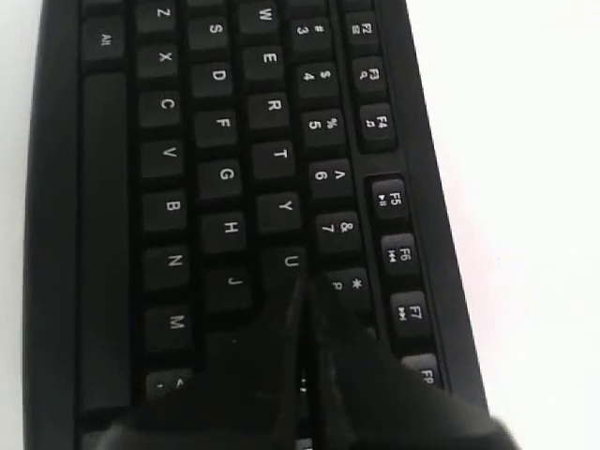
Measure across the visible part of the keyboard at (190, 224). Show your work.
Real size: about 14.2 cm
Opposite edges: (26, 224), (448, 224)
Size in the image = 448 - 26 = 422 px
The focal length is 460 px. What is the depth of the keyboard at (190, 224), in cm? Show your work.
Distance = focal length * real size / size in the image = 460 * 14.2 / 422 = 15.5 cm
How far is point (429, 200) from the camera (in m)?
0.157
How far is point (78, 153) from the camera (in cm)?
16.2
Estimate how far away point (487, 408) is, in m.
0.142
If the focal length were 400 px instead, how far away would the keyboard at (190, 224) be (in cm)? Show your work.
Distance = focal length * real size / size in the image = 400 * 14.2 / 422 = 13.5 cm
